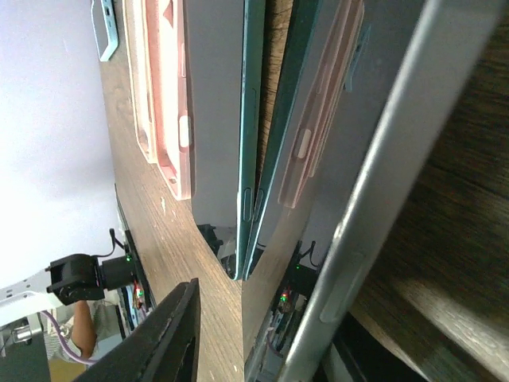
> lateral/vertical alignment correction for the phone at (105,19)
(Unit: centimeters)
The in-plane displacement between the gripper axis and the phone at (105,19) amounts to 19.0 cm to the left and 10.3 cm up.
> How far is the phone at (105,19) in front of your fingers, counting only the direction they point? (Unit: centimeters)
Ignoring sideways offset, the phone at (105,19) is ahead of the fingertips along the gripper's axis by 36.1 cm.
